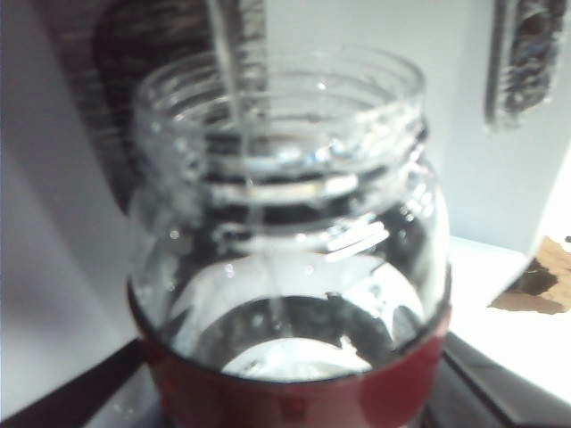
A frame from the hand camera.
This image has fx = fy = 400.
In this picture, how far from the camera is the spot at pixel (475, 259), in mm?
243 mm
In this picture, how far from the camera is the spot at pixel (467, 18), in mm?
211 mm
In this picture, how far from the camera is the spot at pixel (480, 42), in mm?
209 mm
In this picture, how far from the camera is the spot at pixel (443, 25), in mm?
221 mm
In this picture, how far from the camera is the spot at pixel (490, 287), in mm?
230 mm
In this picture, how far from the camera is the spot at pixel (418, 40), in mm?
234 mm
